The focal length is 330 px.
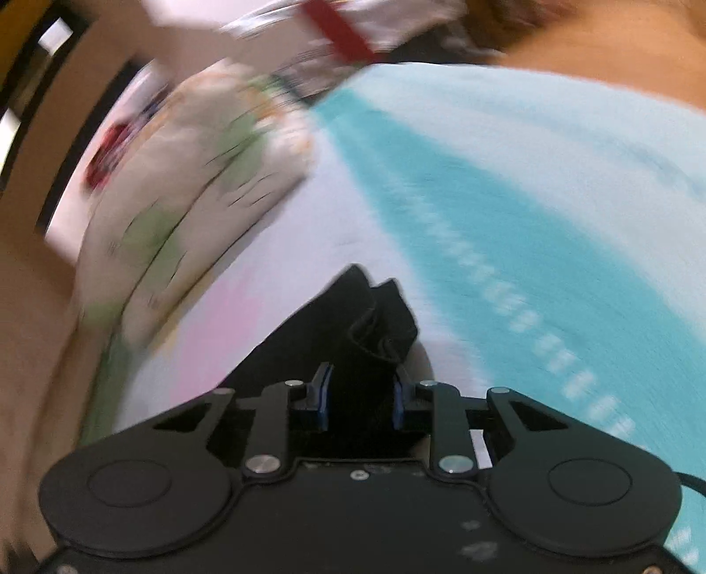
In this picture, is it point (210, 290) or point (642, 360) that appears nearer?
point (642, 360)

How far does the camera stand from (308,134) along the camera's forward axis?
2.285 feet

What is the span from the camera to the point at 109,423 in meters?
0.642

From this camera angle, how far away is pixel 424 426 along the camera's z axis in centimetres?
9.1

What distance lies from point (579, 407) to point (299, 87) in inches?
50.69

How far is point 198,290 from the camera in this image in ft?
1.949

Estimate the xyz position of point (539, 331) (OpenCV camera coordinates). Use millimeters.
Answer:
(103, 18, 174)

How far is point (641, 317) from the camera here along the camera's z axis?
0.441ft

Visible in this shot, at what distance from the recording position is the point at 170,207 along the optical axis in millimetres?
511

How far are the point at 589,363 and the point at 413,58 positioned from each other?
4.832 feet

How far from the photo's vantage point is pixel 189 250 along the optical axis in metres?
0.559

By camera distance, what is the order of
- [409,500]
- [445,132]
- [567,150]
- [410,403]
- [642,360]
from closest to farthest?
[409,500] → [410,403] → [642,360] → [567,150] → [445,132]

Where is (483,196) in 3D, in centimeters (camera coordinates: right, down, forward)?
(10.2, -8.7, 25.6)

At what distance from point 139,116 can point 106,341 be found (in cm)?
115.7

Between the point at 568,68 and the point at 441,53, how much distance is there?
609 millimetres

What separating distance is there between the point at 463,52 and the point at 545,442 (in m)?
1.669

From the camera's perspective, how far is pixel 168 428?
6.9 centimetres

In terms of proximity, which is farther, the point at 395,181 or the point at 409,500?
the point at 395,181

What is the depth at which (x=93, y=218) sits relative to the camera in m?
0.502

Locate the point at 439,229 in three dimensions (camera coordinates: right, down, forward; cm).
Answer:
(6.4, -5.9, 27.0)

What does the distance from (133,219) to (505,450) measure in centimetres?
65.1

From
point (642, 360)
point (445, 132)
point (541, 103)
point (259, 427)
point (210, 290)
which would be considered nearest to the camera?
point (259, 427)

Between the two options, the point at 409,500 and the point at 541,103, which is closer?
the point at 409,500
